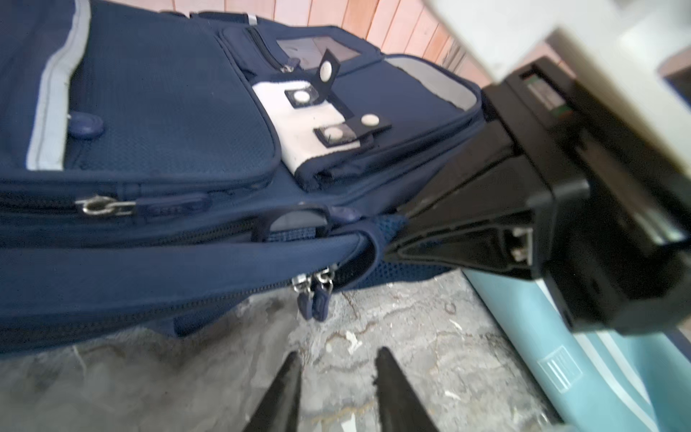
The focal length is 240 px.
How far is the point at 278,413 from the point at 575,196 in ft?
0.350

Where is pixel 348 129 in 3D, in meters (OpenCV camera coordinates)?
(0.006, -0.057, 0.159)

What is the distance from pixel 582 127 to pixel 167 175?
157 mm

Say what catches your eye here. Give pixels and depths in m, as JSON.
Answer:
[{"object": "twin zipper pulls", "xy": [314, 295], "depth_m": 0.123}]

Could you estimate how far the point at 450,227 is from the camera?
4.18 inches

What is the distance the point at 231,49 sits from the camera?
0.215 metres

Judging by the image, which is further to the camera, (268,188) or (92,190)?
(268,188)

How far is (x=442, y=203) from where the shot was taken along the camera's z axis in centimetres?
10.9

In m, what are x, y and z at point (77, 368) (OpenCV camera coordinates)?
(-0.131, 0.069, 0.121)

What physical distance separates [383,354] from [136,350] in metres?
0.136

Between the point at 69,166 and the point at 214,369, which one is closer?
the point at 69,166

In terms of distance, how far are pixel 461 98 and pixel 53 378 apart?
1.034 feet

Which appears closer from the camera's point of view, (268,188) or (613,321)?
(613,321)

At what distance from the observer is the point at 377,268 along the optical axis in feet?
0.437

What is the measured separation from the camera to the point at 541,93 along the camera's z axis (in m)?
0.099

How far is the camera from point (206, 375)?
0.448 ft

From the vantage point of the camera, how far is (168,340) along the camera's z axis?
5.48 inches

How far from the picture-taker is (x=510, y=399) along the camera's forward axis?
193mm
